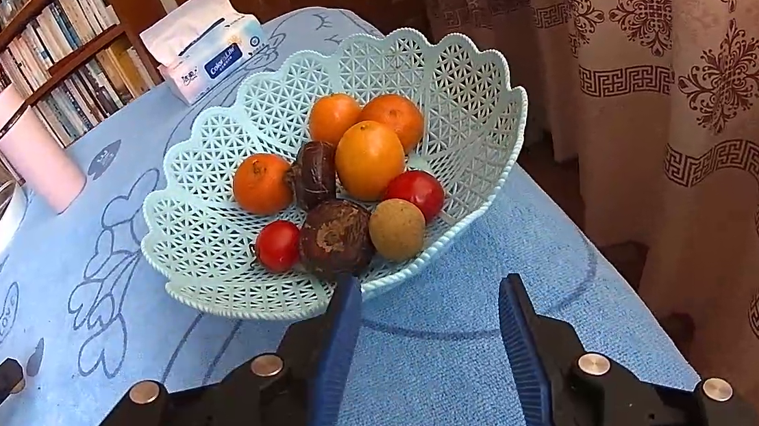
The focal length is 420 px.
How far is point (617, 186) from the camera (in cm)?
74.1
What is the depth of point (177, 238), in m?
0.198
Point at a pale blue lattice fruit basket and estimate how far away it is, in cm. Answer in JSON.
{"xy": [200, 237], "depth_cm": 20.9}
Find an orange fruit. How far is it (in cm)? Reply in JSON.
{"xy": [368, 154], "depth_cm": 20.8}
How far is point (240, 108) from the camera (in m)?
0.270
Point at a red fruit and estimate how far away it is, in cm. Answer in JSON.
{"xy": [417, 187], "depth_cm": 20.4}
